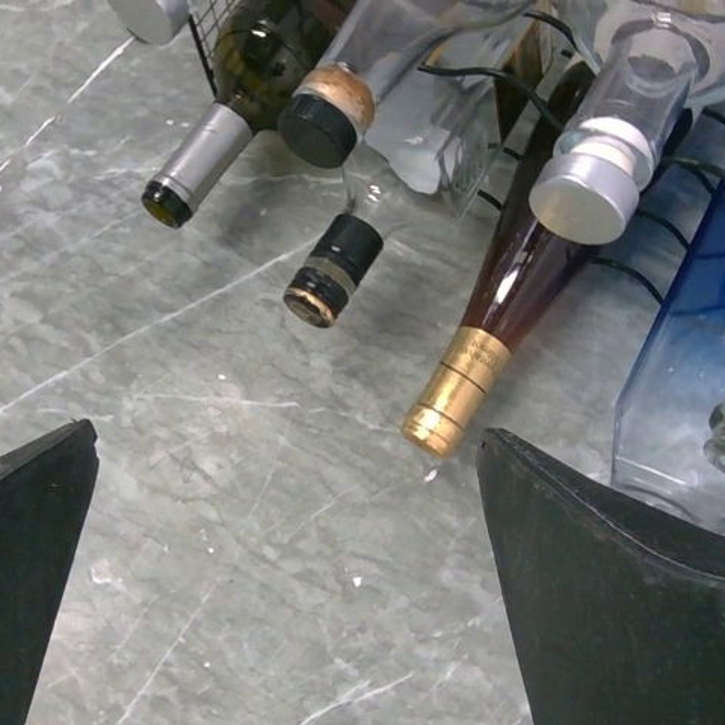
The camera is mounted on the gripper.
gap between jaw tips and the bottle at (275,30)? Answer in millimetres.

290

